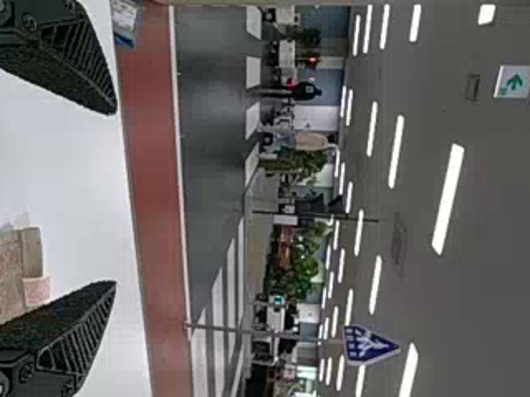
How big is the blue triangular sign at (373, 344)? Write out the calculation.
Real span ≈ 48.5 cm
Edges: (345, 344), (398, 344)
Span in the image = 398 - 345 = 53 px
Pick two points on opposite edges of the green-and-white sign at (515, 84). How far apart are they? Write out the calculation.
Real span ≈ 23.0 cm
Edges: (515, 65), (515, 98)
Span in the image = 98 - 65 = 33 px
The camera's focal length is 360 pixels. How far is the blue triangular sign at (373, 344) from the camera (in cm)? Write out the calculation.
Distance = focal length * real span / span in the image = 360 * 48.5 / 53 = 329.4 cm
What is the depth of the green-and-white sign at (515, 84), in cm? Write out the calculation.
Distance = focal length * real span / span in the image = 360 * 23.0 / 33 = 250.9 cm
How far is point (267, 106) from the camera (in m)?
9.839
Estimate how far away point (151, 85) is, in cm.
250.2
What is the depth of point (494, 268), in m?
2.974
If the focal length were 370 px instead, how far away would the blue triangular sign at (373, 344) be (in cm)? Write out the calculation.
Distance = focal length * real span / span in the image = 370 * 48.5 / 53 = 338.6 cm
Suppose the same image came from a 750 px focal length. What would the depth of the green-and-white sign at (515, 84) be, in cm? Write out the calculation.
Distance = focal length * real span / span in the image = 750 * 23.0 / 33 = 522.7 cm
